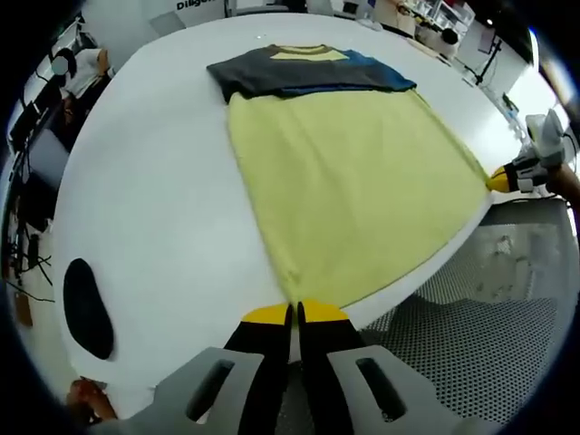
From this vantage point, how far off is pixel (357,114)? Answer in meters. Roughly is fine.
Somewhere near 0.20 m.

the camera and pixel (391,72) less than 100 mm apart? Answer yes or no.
No

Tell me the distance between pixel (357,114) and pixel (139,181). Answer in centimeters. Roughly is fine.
I'd say 26 cm.

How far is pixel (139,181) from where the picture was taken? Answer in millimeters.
146 mm or so.

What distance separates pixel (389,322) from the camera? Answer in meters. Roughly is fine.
Around 0.12 m.

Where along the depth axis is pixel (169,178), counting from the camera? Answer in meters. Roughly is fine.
Around 0.15 m.

